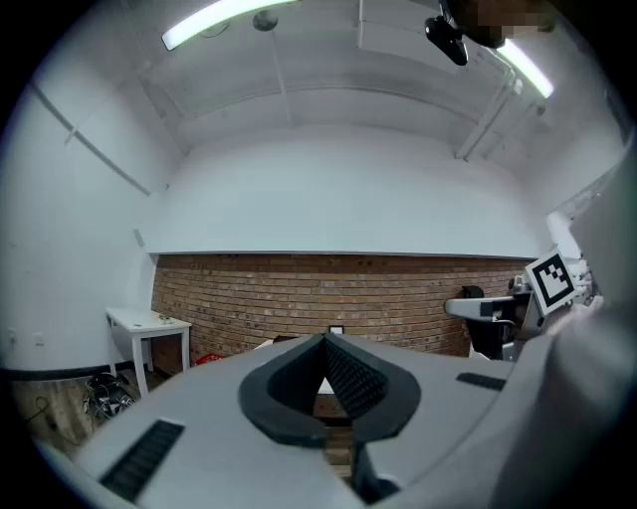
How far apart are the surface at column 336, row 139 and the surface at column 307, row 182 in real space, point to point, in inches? ~28.2 inches
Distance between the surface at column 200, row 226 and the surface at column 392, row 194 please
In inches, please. ~70.2 inches
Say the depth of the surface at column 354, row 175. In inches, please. ~49.0 inches
